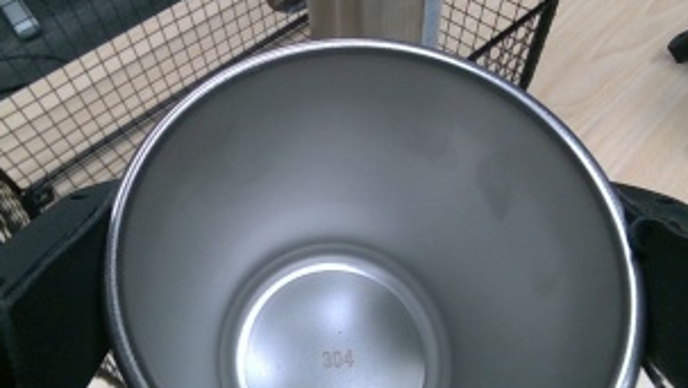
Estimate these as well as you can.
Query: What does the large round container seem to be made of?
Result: It seems to be made of stainless steel.
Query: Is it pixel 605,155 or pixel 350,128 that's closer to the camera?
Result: pixel 350,128
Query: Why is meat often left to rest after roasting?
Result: Resting lets the juices settle so the meat stays moist when it is cut.
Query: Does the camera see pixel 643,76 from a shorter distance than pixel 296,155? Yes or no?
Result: No.
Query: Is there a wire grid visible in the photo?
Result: Yes, there is.
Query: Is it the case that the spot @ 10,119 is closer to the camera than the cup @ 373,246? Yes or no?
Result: No.
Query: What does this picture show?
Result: It shows a view down into an empty round metal container between two black gripper parts, with black wire mesh and a light wood-look surface behind it.
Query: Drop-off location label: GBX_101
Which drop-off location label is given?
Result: GBX_101
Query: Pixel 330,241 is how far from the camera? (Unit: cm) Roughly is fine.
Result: 13
